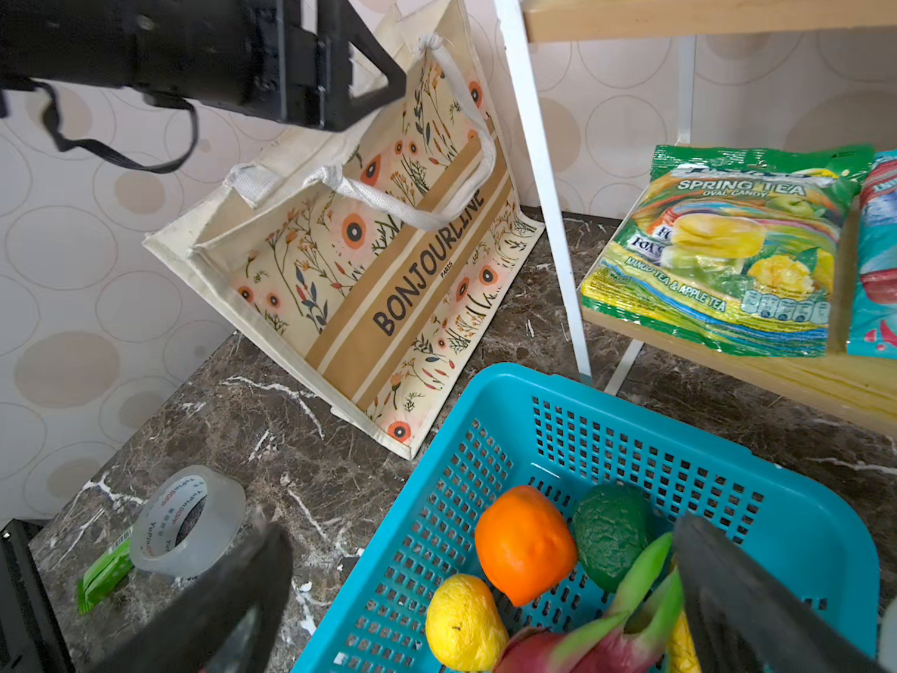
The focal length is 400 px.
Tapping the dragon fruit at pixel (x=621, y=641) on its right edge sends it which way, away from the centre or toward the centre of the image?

Toward the centre.

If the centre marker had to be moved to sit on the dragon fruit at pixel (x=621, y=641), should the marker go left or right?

Right.

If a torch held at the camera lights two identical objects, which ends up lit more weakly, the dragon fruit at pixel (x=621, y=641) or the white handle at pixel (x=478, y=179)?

The white handle.

